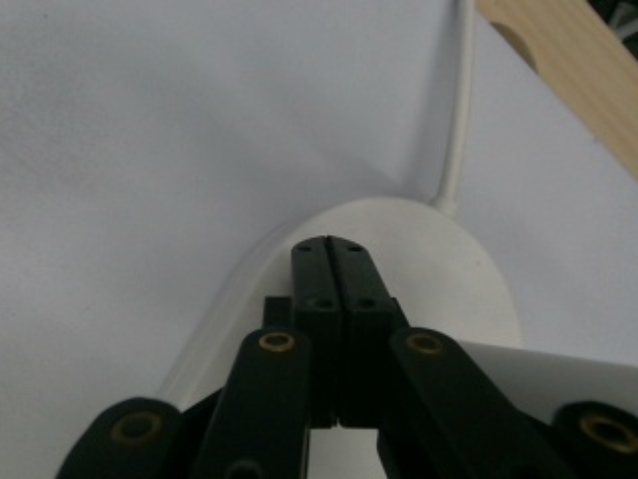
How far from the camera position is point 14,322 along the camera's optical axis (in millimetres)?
110

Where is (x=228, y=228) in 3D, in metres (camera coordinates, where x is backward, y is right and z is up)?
(-0.138, -0.029, 0.004)

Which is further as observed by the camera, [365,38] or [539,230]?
[539,230]

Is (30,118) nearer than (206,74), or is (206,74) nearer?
(30,118)

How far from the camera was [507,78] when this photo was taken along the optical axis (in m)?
0.20

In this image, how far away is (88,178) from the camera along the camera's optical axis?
122 millimetres

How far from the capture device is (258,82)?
0.15 meters

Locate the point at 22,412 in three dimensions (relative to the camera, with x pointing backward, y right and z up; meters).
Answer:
(-0.109, -0.079, -0.046)

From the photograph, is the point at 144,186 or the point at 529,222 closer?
the point at 144,186

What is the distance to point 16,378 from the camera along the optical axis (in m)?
0.11

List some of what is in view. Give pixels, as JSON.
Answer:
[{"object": "white cable", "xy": [457, 128]}]

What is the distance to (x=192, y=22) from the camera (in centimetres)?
14.0

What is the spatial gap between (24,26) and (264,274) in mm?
104

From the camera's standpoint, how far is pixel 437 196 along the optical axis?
159 mm

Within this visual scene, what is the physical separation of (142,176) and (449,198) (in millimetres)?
104

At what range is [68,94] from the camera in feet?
0.40

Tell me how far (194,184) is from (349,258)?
0.07 m

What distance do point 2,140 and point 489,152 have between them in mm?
178
